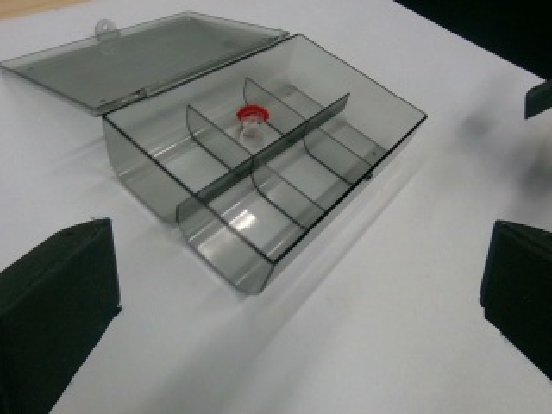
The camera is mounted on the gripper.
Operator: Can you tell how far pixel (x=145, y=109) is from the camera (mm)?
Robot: About 220 mm.
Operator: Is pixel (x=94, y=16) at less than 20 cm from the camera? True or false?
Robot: False.
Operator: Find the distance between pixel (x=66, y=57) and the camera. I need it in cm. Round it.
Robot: About 28 cm.
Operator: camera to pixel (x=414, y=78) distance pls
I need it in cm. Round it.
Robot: About 40 cm.
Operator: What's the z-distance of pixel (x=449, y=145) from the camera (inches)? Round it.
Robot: About 13 in.
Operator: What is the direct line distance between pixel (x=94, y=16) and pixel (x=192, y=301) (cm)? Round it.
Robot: About 28 cm.
